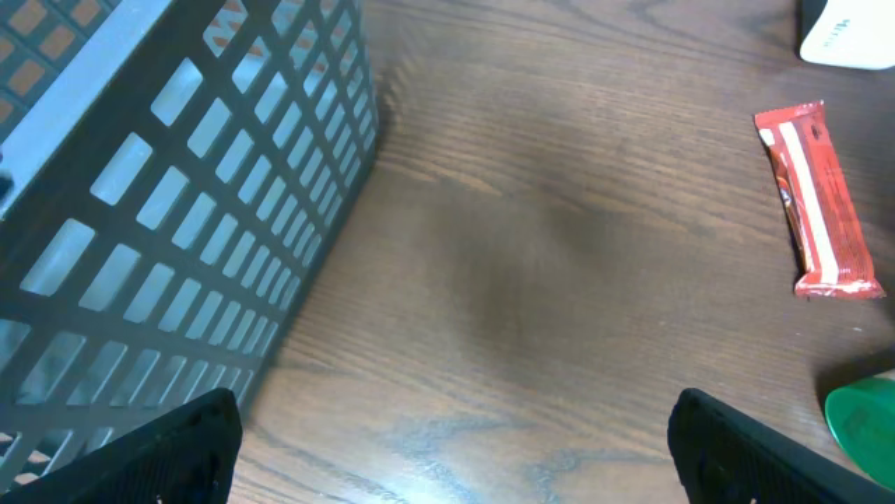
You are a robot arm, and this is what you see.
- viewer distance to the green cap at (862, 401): 304 mm.
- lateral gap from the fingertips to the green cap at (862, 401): 278 mm to the right.
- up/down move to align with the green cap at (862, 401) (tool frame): 151 mm down.
